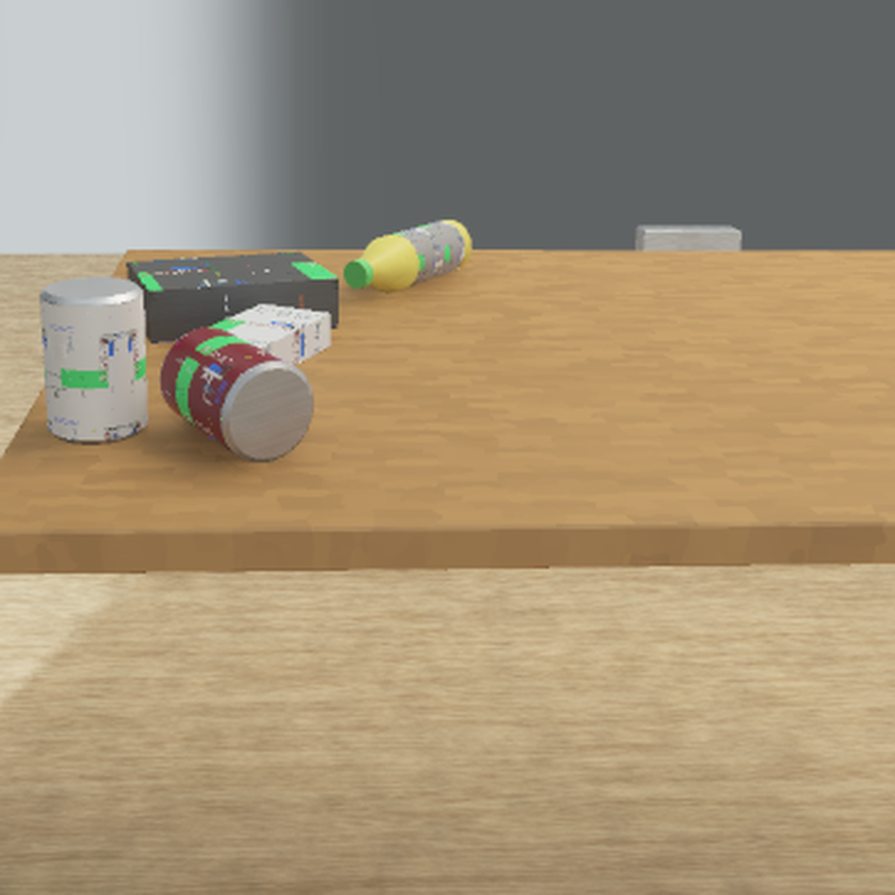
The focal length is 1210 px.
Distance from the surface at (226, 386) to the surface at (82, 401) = 0.115 meters
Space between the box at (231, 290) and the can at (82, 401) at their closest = 0.191 meters
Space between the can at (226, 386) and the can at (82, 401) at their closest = 0.010 meters
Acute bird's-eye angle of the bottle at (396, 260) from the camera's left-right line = 60 degrees
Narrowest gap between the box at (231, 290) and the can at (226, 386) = 0.206 meters
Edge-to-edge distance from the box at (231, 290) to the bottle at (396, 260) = 0.041 meters
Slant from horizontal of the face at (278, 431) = 90 degrees
